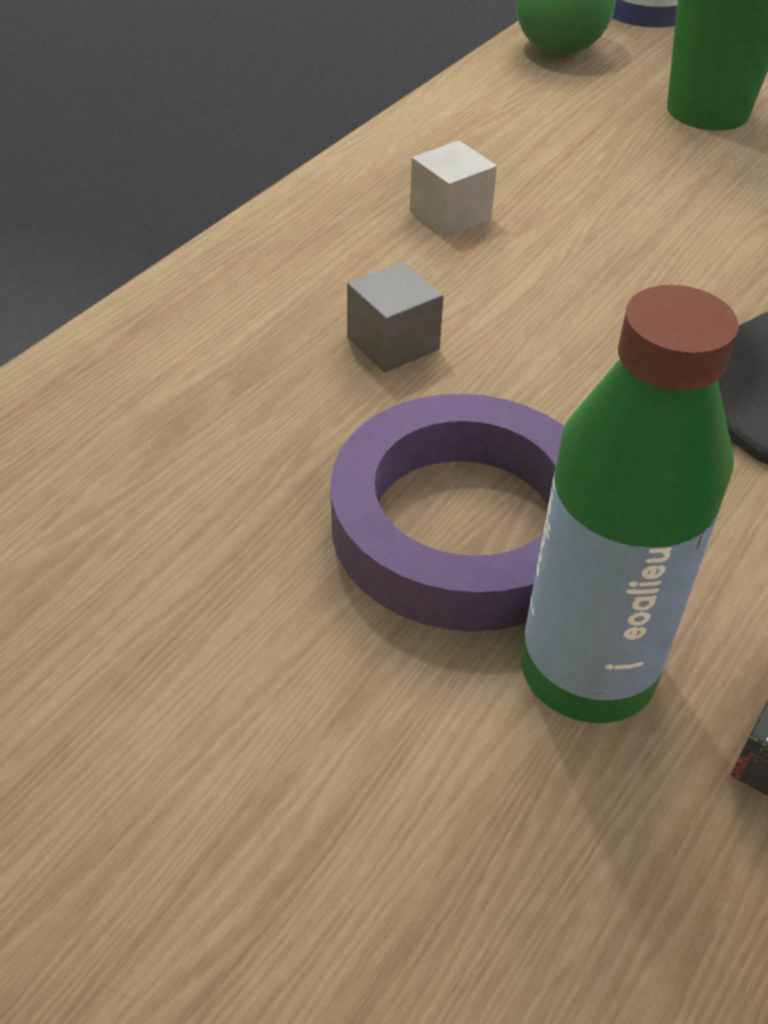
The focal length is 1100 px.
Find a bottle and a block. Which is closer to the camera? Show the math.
Bottle: pixel (632, 509), depth ≈ 31.7 cm
Block: pixel (452, 188), depth ≈ 58.9 cm
Depths: 31.7 < 58.9
Closer to the camera: bottle
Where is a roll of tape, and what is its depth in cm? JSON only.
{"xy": [413, 565], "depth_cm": 41.4}
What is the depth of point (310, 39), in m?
2.36
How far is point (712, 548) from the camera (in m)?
0.46
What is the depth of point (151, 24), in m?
2.39
